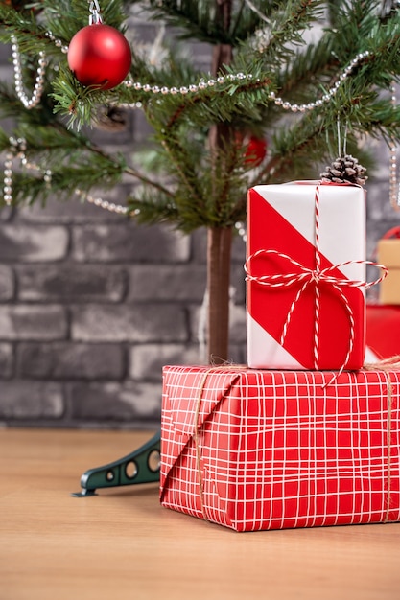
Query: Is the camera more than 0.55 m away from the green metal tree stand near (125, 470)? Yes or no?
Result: yes
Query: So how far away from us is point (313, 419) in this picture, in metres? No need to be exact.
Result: 0.98 m
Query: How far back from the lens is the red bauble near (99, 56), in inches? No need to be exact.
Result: 39 in
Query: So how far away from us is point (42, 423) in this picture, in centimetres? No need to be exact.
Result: 170 cm
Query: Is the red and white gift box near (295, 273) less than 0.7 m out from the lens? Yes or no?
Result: no
